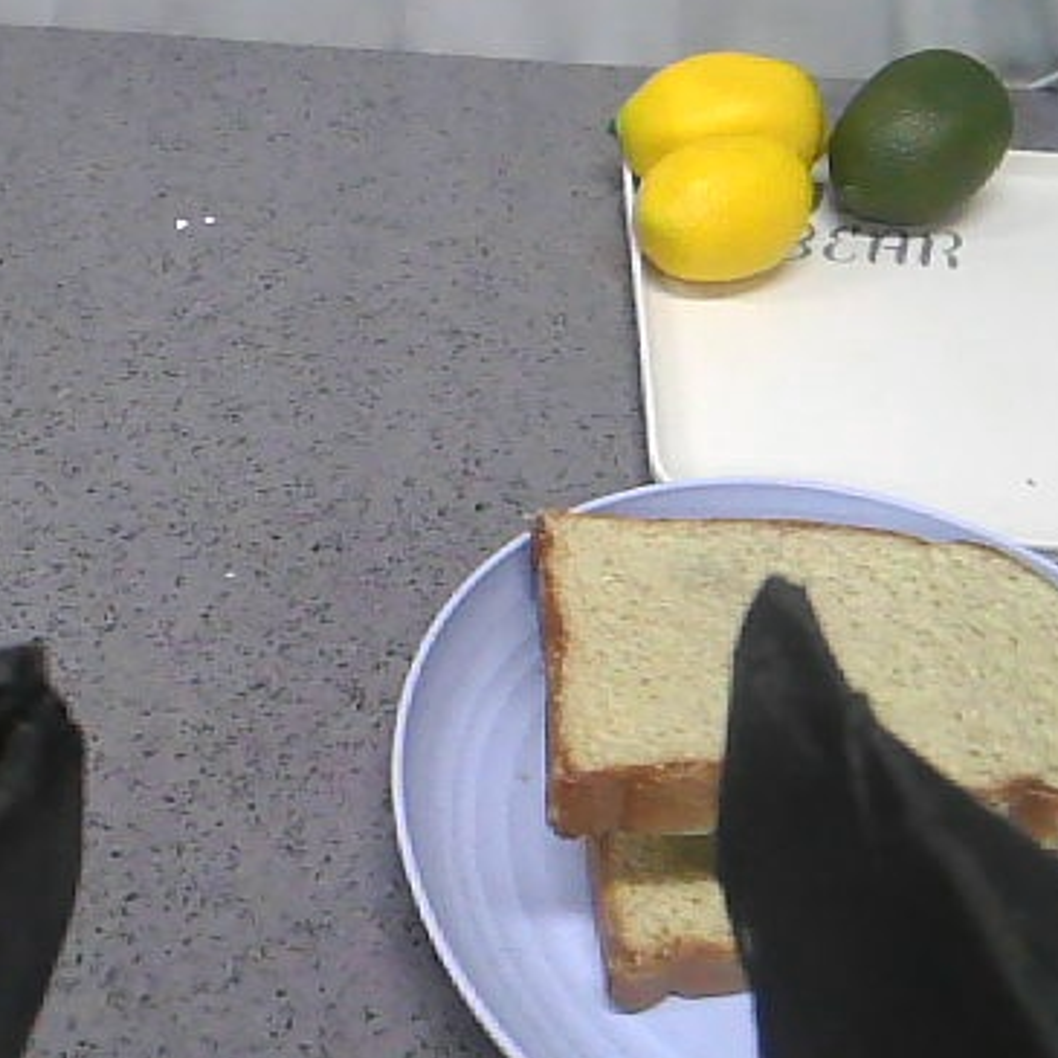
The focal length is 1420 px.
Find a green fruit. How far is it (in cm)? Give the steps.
Location: (923, 137)
Opposite edges: (863, 86), (970, 193)
Apparent size = √((970 - 863)² + (193 - 86)²) = 151 px
Actual size ≈ 6.2 cm
Depth = focal length × actual size / apparent size = 1420 × 6.2 / 151 = 58.3 cm
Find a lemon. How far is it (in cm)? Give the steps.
Location: (723, 210)
Opposite edges: (636, 208), (810, 208)
Apparent size = 810 - 636 = 174 px
Actual size ≈ 6.7 cm
Depth = focal length × actual size / apparent size = 1420 × 6.7 / 174 = 54.7 cm
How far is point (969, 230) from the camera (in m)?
0.613
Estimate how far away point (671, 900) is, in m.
0.331
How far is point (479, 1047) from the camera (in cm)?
32.8
